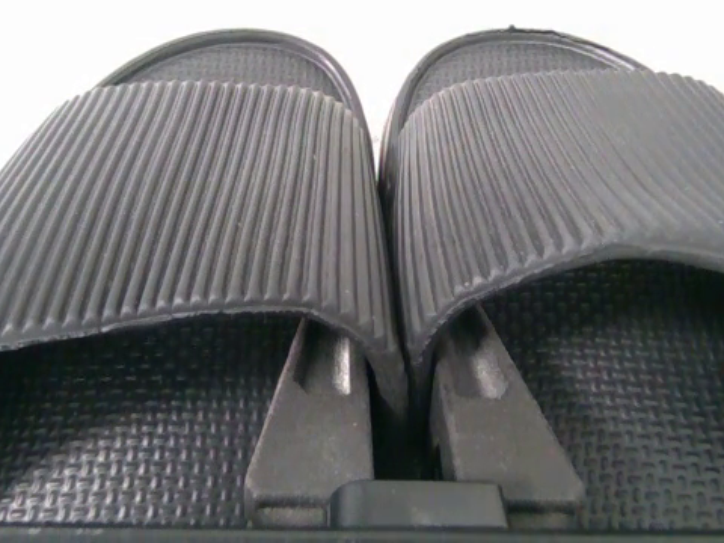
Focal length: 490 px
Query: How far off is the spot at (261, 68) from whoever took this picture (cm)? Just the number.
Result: 13.6
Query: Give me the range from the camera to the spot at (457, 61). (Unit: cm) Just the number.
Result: 15.1
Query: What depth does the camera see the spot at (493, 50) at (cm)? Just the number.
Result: 15.4
